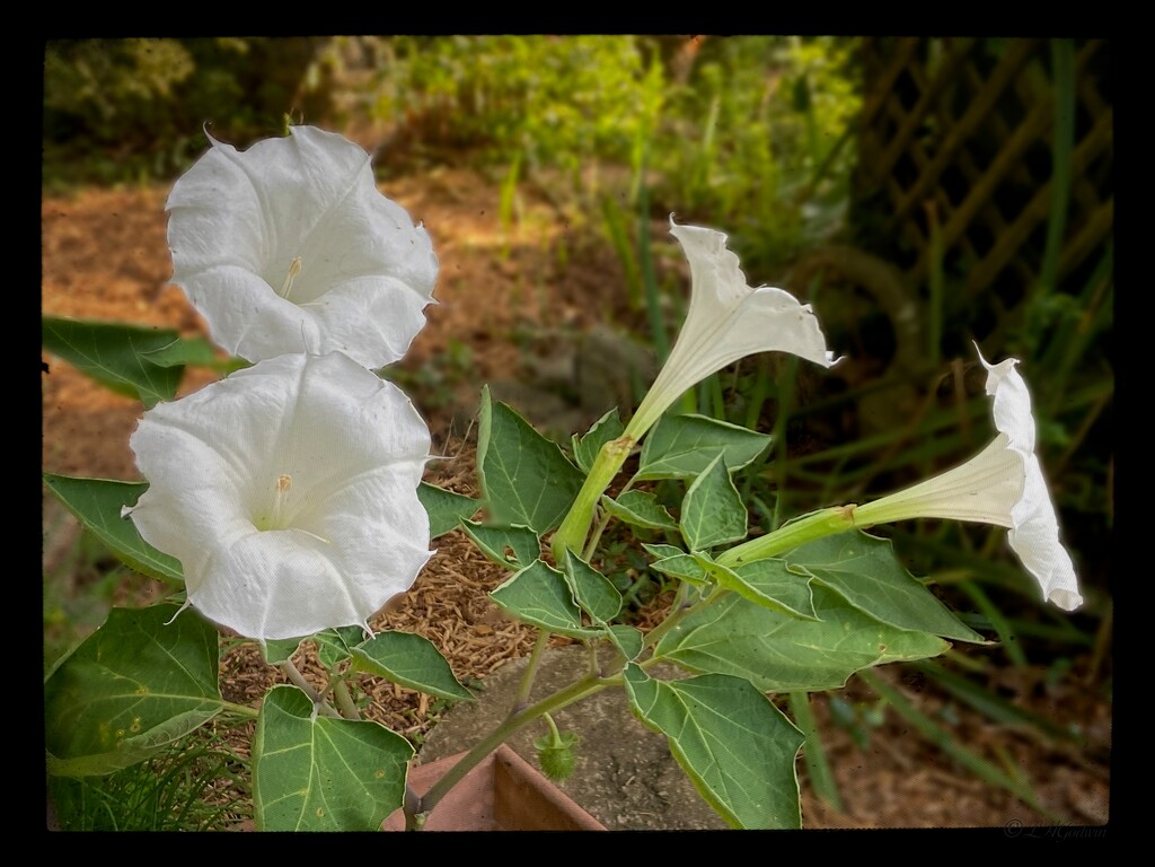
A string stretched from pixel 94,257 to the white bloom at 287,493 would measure 0.30 m.
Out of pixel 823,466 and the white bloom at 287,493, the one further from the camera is pixel 823,466.
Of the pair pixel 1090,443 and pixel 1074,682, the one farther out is pixel 1090,443.
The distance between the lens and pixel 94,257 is 1.05 m.
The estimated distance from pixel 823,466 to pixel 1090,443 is 0.29 m.
